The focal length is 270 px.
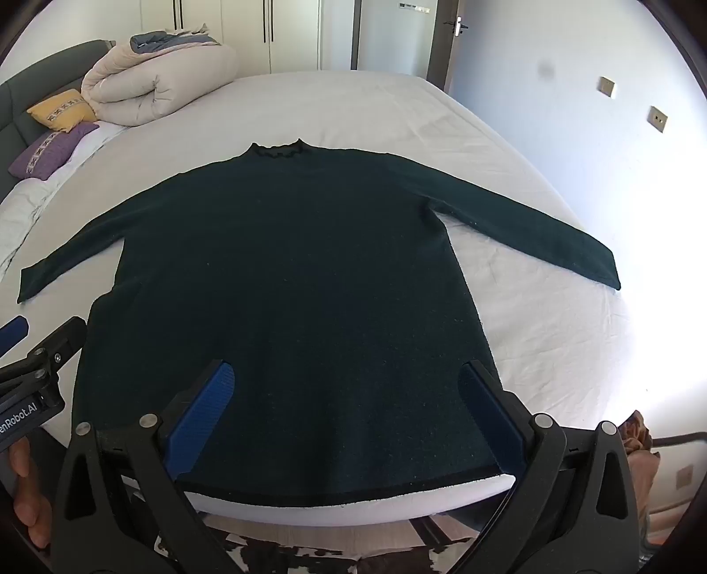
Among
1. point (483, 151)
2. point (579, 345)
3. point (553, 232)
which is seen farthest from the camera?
point (483, 151)

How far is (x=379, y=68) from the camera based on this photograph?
221.1cm

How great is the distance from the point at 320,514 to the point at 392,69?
11.242ft

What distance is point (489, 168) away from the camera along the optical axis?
57.2 cm

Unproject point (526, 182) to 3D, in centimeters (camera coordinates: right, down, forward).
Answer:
(46.6, -28.4, 56.2)

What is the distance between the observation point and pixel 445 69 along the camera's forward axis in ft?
5.012

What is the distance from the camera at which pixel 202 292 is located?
0.307m

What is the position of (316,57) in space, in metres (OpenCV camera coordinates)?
(-0.275, -2.018, 1.695)

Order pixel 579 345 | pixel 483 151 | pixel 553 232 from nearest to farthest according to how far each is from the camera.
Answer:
pixel 579 345 < pixel 553 232 < pixel 483 151

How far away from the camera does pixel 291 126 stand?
2.093 ft

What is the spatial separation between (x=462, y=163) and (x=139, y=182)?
2.663 ft

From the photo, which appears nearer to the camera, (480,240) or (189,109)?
(480,240)

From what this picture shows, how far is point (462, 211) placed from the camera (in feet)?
1.429

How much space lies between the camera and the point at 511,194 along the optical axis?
0.513 m

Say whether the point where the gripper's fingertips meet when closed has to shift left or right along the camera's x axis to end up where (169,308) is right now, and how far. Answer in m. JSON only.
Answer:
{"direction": "left", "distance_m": 0.224}

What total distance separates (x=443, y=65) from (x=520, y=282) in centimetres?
219.2

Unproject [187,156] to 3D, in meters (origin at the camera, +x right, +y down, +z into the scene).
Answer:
(-0.424, -0.354, 0.561)

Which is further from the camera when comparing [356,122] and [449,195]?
[356,122]

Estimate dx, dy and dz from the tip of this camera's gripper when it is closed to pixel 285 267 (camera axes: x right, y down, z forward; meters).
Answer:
(-0.080, -0.066, 0.205)

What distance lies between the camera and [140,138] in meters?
0.701

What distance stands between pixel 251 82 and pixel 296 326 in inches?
56.13

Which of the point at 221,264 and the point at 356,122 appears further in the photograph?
the point at 356,122

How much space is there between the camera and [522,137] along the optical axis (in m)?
1.182

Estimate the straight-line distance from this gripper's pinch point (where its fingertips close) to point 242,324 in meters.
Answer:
0.196

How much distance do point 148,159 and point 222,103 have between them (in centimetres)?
46.3

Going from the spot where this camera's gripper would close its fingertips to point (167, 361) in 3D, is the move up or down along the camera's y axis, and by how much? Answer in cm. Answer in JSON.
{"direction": "down", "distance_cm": 4.3}

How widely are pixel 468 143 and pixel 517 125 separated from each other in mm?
1040
